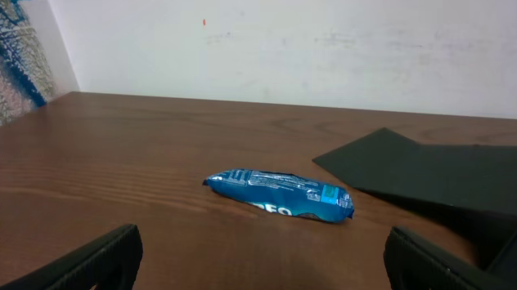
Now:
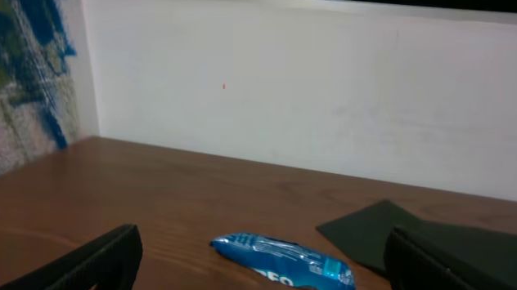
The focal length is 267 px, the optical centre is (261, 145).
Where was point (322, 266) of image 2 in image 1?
[320, 193]
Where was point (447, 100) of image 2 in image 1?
[450, 13]
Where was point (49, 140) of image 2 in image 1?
[24, 97]
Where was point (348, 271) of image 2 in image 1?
[347, 195]
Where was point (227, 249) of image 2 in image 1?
[221, 186]
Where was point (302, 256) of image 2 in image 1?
[299, 186]
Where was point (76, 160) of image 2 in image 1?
[57, 117]
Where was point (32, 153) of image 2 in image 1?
[8, 112]
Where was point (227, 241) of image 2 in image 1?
[220, 178]
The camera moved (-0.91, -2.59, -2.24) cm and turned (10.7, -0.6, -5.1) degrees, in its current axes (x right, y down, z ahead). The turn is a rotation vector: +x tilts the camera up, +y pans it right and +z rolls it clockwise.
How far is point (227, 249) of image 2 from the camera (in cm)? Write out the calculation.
Match in image 1: (221, 186)
Lens distortion: small
With the camera's turn undone = (221, 186) rotated by (-10.7, 0.6, 5.1) degrees = (216, 235)
Disparity in y = 235 − 249 = -14 px
Pixels from centre = 235 − 145 = 90 px
Depth = (focal length × move down − pixels from centre × move ahead) ÷ disparity = (267 × (-2.59) − 90 × (-2.24)) ÷ (-14) = (-691.53 − (-201.6)) ÷ (-14) = -489.93 ÷ (-14) = 35.0 cm
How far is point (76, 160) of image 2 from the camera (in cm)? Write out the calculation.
Match in image 1: (57, 117)
Lens distortion: small
With the camera's turn undone = (57, 117) rotated by (-10.7, 0.6, 5.1) degrees = (64, 149)
Disparity in x = 64 − 76 = -12 px
Pixels from centre = 64 − 261 = -197 px
Depth = (focal length × move right − pixels from centre × move ahead) ÷ disparity = (267 × (-0.91) − (-197) × (-2.24)) ÷ (-12) = (-242.97 − 441.28) ÷ (-12) = -684.25 ÷ (-12) = 57.0 cm
